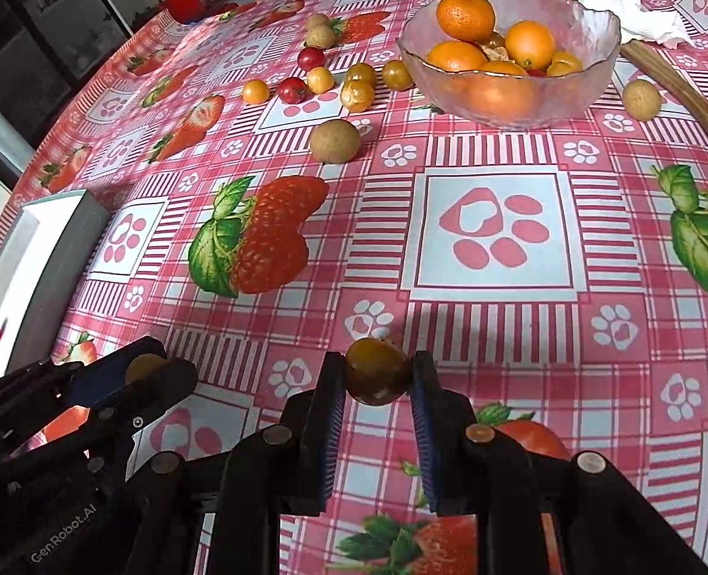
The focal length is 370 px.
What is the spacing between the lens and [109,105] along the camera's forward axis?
0.427 metres

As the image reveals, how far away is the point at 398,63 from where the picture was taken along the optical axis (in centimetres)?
20.4

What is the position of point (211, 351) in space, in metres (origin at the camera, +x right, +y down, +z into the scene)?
(-0.068, 0.031, 0.168)

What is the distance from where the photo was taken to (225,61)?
0.351 meters

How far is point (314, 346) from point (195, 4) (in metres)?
2.368

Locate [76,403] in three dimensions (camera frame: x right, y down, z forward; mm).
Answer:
(-131, 56, 134)

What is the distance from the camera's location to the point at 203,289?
0.617ft

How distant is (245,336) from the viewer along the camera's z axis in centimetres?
16.6

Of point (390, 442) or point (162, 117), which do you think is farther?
point (162, 117)

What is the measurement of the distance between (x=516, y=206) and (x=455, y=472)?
121 mm

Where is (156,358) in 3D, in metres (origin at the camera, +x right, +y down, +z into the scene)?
(-0.098, 0.036, 0.165)

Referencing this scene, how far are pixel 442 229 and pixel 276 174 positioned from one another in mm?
110

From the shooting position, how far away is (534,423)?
111 mm

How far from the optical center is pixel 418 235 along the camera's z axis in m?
0.161

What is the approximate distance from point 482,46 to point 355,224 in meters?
0.136

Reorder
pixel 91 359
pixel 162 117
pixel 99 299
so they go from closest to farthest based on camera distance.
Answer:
1. pixel 91 359
2. pixel 99 299
3. pixel 162 117

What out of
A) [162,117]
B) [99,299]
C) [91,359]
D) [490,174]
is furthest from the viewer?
[162,117]

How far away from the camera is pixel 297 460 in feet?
0.259

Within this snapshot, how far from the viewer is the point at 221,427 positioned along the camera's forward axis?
14.8 centimetres

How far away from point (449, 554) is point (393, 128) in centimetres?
20.9

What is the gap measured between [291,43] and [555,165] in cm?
30.2

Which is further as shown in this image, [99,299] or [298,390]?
[99,299]

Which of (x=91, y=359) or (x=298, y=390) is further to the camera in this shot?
(x=91, y=359)
